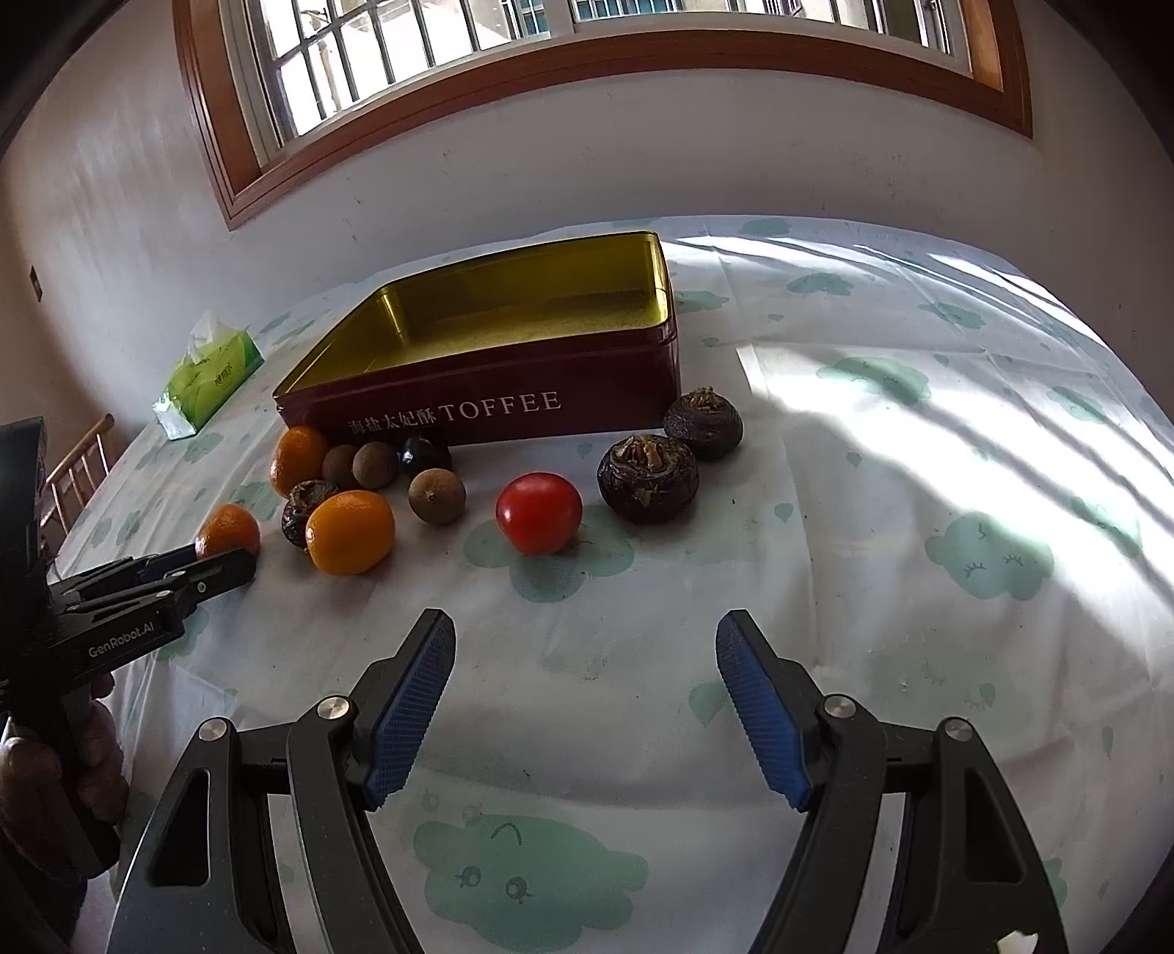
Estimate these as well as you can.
The estimated width of the dark wrinkled fruit seen at [646, 475] is 0.038 m.
Between the dark wrinkled fruit seen at [646, 475] and the green tissue pack, the one lying at greater depth is the green tissue pack.
